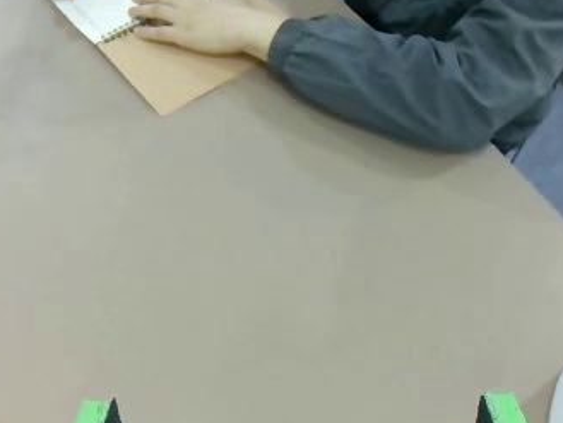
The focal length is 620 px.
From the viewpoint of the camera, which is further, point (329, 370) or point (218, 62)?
point (218, 62)

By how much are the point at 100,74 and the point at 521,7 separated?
456 millimetres

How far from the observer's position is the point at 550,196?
5.634ft

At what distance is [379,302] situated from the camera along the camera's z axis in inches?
21.38

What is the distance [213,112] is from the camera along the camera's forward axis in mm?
650

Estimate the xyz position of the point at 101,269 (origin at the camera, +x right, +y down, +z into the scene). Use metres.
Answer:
(-0.164, 0.052, 0.550)

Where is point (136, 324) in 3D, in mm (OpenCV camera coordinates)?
(-127, 97, 524)

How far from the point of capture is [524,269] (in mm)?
565

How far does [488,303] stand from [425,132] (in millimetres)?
176

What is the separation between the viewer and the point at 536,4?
0.552 metres

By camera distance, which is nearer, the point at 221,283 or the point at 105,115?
the point at 221,283

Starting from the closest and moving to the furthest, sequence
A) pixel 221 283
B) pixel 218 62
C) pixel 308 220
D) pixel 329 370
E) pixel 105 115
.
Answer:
pixel 329 370, pixel 221 283, pixel 308 220, pixel 105 115, pixel 218 62

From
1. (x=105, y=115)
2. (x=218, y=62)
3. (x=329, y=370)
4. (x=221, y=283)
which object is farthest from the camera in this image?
(x=218, y=62)

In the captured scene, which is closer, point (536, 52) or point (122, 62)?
point (536, 52)

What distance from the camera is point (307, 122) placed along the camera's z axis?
646 mm

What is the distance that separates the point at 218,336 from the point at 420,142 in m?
0.279

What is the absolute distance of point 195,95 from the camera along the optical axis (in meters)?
0.659

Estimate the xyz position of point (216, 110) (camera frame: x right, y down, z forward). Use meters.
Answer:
(-0.069, -0.107, 0.650)

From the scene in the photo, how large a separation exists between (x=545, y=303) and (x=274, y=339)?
0.843 ft

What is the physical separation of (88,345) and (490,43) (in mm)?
467

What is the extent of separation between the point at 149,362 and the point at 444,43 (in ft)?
1.323

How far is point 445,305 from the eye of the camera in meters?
0.543

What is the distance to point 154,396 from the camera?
491 millimetres
